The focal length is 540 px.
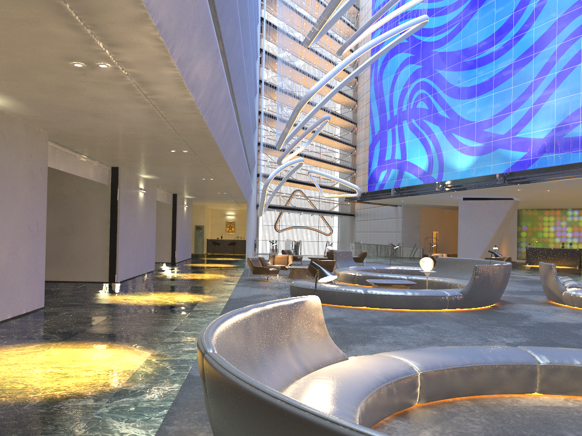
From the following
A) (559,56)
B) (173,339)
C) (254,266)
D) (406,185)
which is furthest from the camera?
(406,185)

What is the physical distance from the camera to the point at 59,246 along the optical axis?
15.9m

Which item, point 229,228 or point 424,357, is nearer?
point 424,357

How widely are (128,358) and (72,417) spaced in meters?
2.12

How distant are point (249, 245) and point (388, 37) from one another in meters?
13.9

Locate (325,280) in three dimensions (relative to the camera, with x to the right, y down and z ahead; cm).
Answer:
(32, 59, 507)

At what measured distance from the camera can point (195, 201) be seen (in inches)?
1305

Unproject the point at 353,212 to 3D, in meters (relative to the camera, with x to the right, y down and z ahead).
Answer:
(7.02, -0.58, 61.22)

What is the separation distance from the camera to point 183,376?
579 cm

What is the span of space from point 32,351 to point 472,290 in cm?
856

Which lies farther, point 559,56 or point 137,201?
point 559,56

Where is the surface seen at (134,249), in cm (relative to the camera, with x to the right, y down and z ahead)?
(-519, 105, 1794)

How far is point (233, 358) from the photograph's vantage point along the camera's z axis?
11.4 feet

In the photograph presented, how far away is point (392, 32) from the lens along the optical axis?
85.9ft

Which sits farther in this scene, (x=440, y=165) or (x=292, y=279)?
(x=440, y=165)

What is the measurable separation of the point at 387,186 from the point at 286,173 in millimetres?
11835

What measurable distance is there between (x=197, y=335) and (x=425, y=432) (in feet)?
15.0

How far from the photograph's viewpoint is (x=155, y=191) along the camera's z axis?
21.2 metres

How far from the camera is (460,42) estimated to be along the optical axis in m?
32.4

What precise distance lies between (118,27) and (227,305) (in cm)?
732

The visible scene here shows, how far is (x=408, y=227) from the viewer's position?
47188mm

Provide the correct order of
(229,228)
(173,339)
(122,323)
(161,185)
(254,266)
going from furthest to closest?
(229,228) > (161,185) > (254,266) > (122,323) > (173,339)

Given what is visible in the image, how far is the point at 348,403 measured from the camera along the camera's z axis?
3.71 metres
